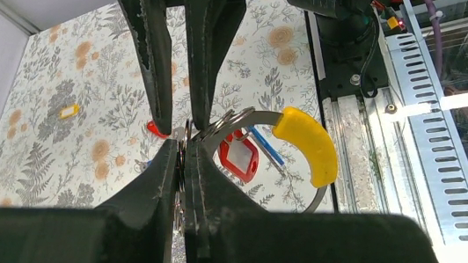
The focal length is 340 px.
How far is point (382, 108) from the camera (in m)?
0.41
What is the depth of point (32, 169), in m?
0.66
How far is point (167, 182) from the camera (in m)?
0.10
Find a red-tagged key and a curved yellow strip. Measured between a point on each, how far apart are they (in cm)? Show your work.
Red-tagged key: pixel (237, 154), depth ≈ 17.9 cm
Curved yellow strip: pixel (296, 127), depth ≈ 16.8 cm
Offset in the image plane ≈ 3.1 cm
Depth offset = 17.9 − 16.8 = 1.1 cm
Total distance = √(offset in the image plane² + depth offset²) = √(3.1² + 1.1²) = 3.3 cm
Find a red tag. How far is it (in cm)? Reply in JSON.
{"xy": [245, 175], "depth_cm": 18.8}
